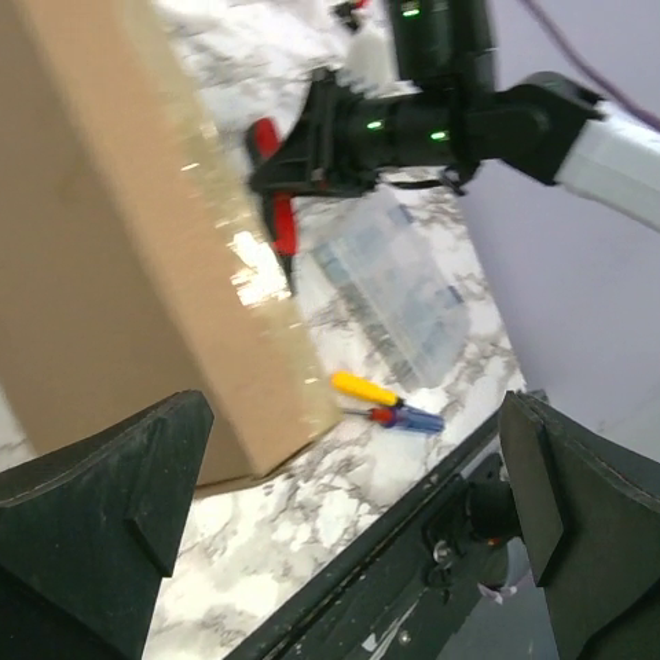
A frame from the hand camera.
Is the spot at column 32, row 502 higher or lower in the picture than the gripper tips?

Lower

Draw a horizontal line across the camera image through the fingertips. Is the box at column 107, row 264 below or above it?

Above

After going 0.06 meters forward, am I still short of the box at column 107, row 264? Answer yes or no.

Yes

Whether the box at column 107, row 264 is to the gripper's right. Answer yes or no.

No

